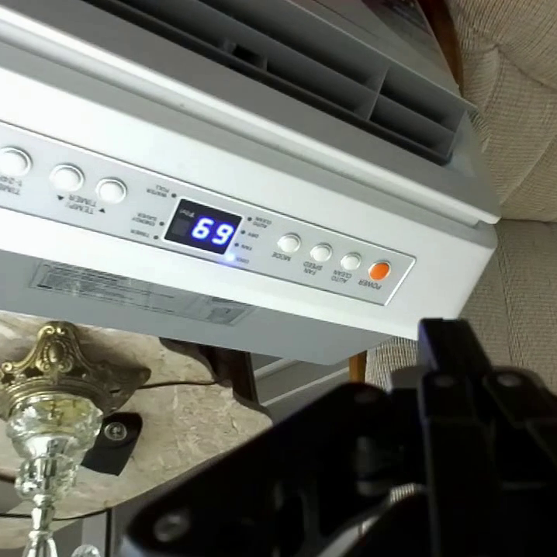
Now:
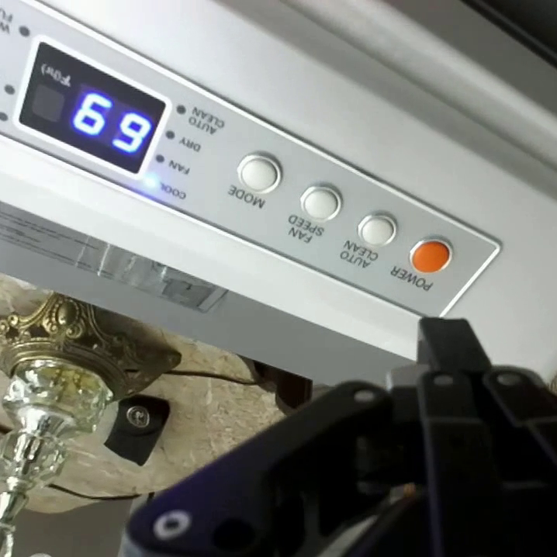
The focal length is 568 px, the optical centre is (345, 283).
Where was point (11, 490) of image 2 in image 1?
[40, 505]
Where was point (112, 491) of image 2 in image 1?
[84, 509]
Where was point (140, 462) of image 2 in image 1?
[116, 473]
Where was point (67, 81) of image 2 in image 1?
[192, 214]
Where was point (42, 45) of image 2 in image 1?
[182, 200]
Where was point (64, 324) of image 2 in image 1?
[55, 362]
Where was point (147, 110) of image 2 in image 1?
[232, 222]
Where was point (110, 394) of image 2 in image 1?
[100, 413]
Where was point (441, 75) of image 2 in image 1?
[375, 179]
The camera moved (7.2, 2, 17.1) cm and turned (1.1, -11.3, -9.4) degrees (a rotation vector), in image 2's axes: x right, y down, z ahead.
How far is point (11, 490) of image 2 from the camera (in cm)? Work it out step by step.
In image 1: (40, 505)
Lens distortion: small
Corrected for the turn = (40, 505) rotated by (-1.1, 11.3, 9.4) degrees = (141, 458)
Shift in x = 141 - 11 = 130 px
Pixels from centre = 141 - 345 = -204 px
Depth = (focal length * move right - pixels from centre * move ahead) / shift = (568 * 7.2 - (-204) * 17.1) / 130 = (4089.6 - (-3488.4)) / 130 = 7578 / 130 = 58.3 cm
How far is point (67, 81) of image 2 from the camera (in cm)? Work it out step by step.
In image 1: (192, 214)
Lens distortion: small
Corrected for the turn = (192, 214) rotated by (-1.1, 11.3, 9.4) degrees = (319, 213)
Shift in x = 319 - 67 = 252 px
Pixels from centre = 319 - 345 = -26 px
Depth = (focal length * move right - pixels from centre * move ahead) / shift = (568 * 7.2 - (-26) * 17.1) / 252 = (4089.6 - (-444.6)) / 252 = 4534.2 / 252 = 18.0 cm
